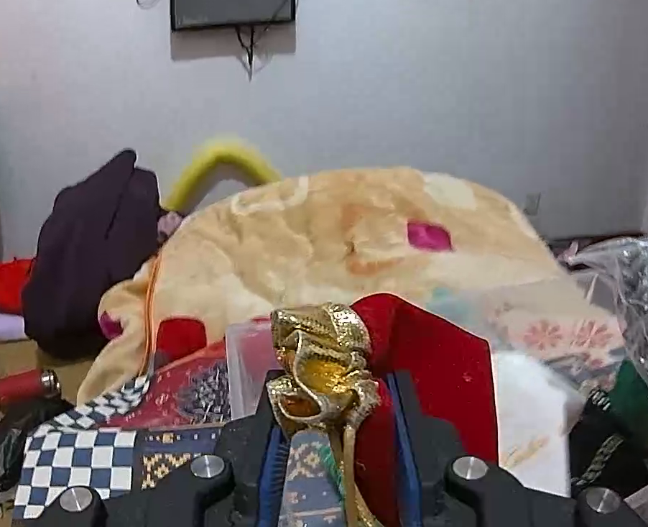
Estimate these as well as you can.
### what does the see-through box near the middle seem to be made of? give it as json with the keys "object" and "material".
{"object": "see-through box", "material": "plastic"}

### In terms of depth, which comes first from the camera: the point at (8, 442) or the point at (300, 181)? Answer in a sentence.
In the depth comparison of the point at (8, 442) and the point at (300, 181), the closer one is the point at (8, 442).

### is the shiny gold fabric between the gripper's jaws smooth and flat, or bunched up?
it's bunched up and crinkled.

### Does the point at (598, 493) or the spot located at (435, 377) sit farther from the camera? Answer in a sentence.
In terms of distance to the camera, between the point at (598, 493) and the spot located at (435, 377) the larger belongs to the spot located at (435, 377).

### quick q: the point at (518, 52) under 400cm from the cam?
yep

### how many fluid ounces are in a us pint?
there are 16 us fluid ounces in a us pint.

### Give me the direct distance from the point at (8, 442) to the spot located at (435, 377). Answer in cm. Roughly is fine. Answer in a sentence.
A string stretched from the point at (8, 442) to the spot located at (435, 377) would measure 63cm.

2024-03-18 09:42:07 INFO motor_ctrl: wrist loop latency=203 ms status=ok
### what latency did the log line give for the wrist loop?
the wrist loop latency was 203 ms.

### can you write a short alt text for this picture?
a gripper holds shiny gold and red fabric in a cluttered room, with a big cream blanket heaped up behind it.

